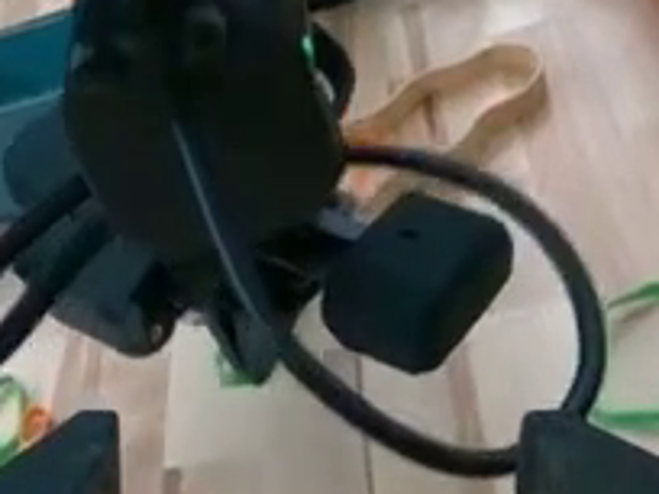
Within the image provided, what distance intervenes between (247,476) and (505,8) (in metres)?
0.32

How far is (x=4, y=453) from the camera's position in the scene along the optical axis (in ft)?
1.50

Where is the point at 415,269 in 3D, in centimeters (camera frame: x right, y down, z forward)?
(2.4, 0.7, 31.3)

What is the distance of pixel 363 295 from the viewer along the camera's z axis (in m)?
0.32

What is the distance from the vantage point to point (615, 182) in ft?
1.55

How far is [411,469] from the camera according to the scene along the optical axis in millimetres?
394

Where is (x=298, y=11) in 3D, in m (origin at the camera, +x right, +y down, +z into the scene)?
(-0.008, -0.053, 0.238)

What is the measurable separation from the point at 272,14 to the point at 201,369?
261 mm

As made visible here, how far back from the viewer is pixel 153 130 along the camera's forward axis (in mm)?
234

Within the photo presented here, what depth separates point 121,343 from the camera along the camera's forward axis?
0.31m

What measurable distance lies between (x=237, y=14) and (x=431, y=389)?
0.23 meters

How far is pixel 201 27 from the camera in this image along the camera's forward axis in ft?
0.73

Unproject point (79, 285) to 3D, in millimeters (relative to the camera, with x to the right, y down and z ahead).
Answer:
(-73, 11, 297)

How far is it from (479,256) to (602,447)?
0.23m

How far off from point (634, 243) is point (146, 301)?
231 millimetres

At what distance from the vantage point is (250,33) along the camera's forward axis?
0.736 feet

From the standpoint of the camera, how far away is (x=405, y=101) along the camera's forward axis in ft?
1.79
